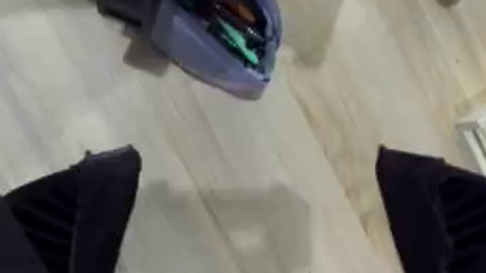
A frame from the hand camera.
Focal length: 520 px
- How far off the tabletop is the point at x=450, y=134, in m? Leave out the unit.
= 0.000
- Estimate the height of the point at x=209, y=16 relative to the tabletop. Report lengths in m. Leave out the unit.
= 0.079
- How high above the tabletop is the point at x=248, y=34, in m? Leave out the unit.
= 0.069
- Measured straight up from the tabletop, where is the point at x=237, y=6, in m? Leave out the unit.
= 0.079
